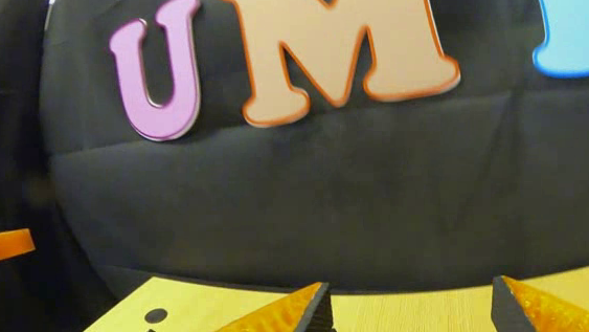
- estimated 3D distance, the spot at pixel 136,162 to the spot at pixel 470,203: 68.1 centimetres
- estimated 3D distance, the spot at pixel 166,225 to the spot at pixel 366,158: 48.1 centimetres
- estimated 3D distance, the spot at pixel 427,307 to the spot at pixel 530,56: 44.7 centimetres
